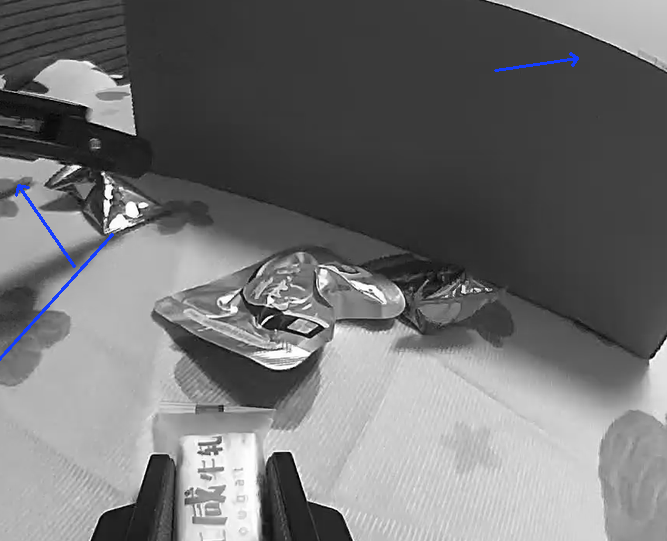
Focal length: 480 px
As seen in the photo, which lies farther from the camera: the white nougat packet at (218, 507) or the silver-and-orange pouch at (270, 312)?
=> the silver-and-orange pouch
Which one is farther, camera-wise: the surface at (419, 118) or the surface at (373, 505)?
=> the surface at (419, 118)
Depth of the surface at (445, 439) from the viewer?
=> 14.1 centimeters
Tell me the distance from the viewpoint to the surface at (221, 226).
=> 22.5 centimeters
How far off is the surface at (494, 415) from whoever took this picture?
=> 15.3 centimeters
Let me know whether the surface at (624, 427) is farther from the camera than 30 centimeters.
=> no
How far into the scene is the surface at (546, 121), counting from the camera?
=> 16.8 centimeters
